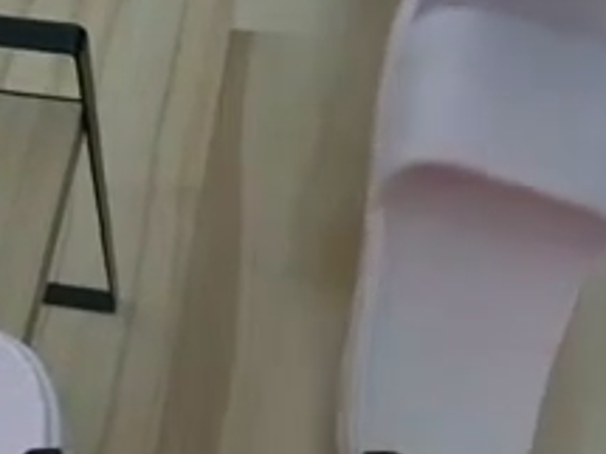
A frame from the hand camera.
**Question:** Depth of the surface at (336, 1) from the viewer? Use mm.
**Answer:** Around 535 millimeters.

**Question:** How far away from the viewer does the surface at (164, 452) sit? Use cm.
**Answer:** Around 38.3 centimeters.

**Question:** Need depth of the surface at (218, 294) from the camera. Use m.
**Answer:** Around 0.428 meters.

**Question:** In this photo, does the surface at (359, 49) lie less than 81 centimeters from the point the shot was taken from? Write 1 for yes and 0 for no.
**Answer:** 1

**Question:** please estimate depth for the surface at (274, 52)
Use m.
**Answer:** Around 0.511 meters.

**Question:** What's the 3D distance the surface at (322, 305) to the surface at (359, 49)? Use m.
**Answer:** Around 0.158 meters.

